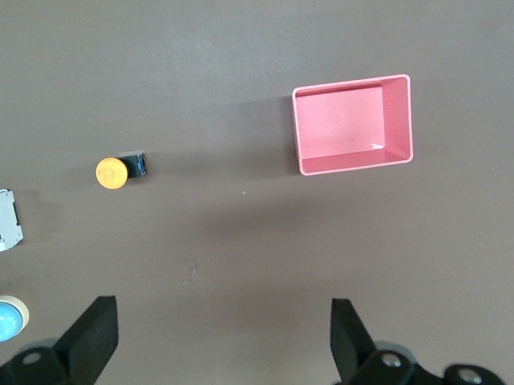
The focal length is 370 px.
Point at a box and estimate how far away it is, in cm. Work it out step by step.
Position in the image: (352, 124)
Edges: (295, 132), (411, 117)
Size in the image = sqrt((411 - 295)**2 + (132 - 117)**2) = 117 px
Physical size ~ 15.2 cm
Depth = focal length * physical size / size in the image = 370 * 15.2 / 117 = 48.1 cm
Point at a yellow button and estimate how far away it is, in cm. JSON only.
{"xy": [114, 171], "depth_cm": 44.2}
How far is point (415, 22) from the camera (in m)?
0.493
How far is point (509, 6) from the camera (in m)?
0.493
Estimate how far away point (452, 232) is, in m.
0.556
